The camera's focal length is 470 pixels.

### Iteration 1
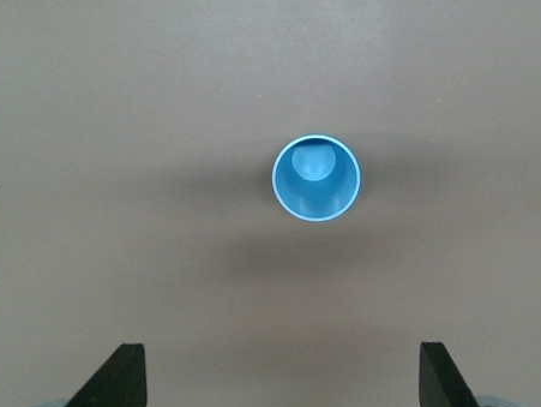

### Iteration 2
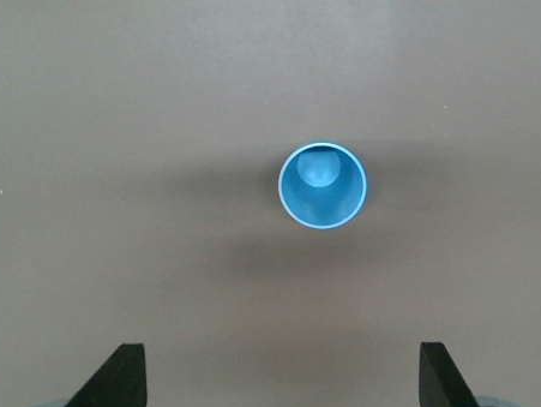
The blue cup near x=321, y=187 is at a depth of 51.6 cm.
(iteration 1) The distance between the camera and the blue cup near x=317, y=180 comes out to 51.7 cm.
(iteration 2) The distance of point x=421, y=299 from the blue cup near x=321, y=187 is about 18.5 cm.
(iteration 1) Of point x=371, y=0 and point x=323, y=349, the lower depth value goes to point x=371, y=0.
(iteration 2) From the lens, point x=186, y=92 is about 49.8 cm away.
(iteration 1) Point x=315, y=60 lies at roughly 48.1 cm from the camera.
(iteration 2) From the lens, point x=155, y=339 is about 58.7 cm away.
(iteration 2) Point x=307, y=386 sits 59.5 cm from the camera.
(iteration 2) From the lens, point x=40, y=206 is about 54.6 cm away.
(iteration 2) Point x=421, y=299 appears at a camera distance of 55.2 cm.
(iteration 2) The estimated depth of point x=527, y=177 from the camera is 50.0 cm.
